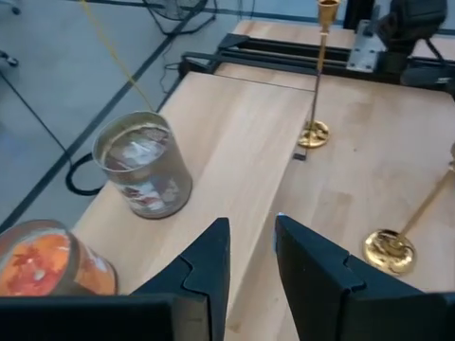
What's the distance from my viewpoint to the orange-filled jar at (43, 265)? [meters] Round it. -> 0.24 m.
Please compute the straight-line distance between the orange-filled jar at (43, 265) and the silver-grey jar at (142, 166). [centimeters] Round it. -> 11 cm.
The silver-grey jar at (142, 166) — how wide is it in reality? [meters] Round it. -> 0.07 m.
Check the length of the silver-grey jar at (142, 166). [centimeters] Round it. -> 11 cm.
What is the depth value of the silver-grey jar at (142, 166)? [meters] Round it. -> 0.27 m.
